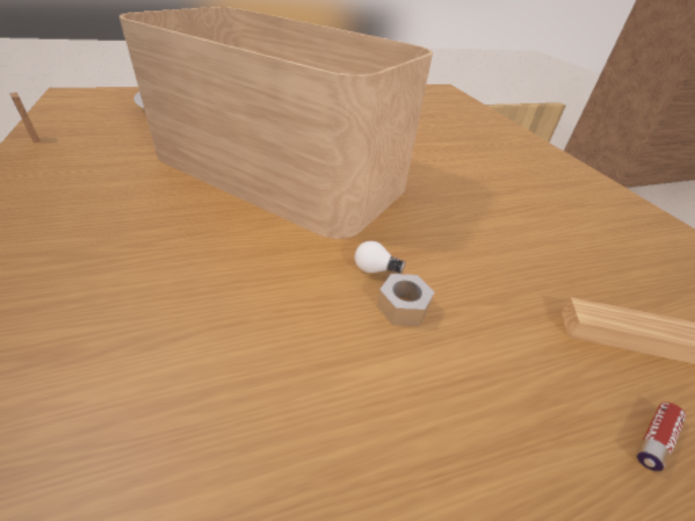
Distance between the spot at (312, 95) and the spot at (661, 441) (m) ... 0.334
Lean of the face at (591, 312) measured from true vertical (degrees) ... 90
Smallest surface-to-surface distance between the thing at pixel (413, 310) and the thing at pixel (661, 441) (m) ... 0.153
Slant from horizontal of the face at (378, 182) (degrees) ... 90
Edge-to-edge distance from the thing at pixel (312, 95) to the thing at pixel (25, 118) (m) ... 0.154
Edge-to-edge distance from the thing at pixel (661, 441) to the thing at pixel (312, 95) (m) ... 0.271
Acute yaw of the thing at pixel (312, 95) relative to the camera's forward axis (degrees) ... 61
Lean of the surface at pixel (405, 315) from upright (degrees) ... 1
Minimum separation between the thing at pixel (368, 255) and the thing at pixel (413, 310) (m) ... 0.009
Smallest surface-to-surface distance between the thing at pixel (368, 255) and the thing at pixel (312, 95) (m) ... 0.036
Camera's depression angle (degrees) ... 40
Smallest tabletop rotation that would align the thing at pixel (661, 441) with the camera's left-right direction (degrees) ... 42
